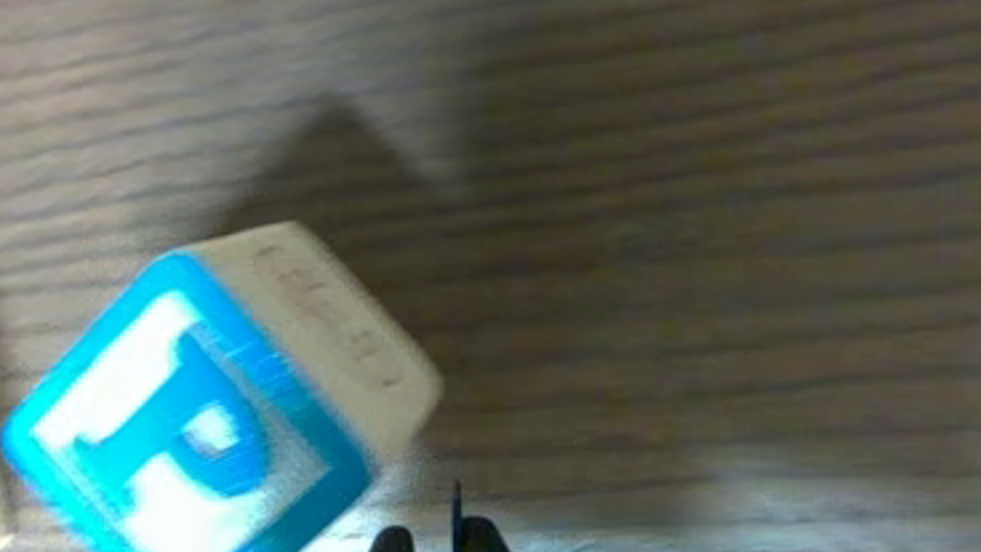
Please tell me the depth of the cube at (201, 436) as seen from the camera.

8.1 centimetres

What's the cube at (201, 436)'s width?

4.0 centimetres

